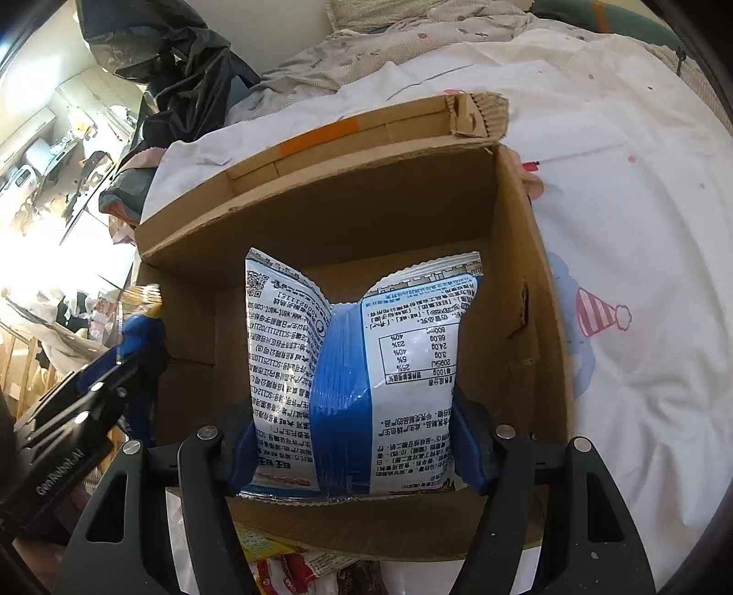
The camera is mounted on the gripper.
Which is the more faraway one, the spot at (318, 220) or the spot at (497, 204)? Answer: spot at (318, 220)
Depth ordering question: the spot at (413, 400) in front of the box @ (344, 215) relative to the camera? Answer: Yes.
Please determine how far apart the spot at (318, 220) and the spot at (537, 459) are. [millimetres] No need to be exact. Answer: 166
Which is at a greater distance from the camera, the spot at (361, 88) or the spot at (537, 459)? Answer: spot at (361, 88)
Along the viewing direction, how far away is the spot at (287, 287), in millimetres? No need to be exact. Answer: 98
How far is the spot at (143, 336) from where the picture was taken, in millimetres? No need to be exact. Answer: 145
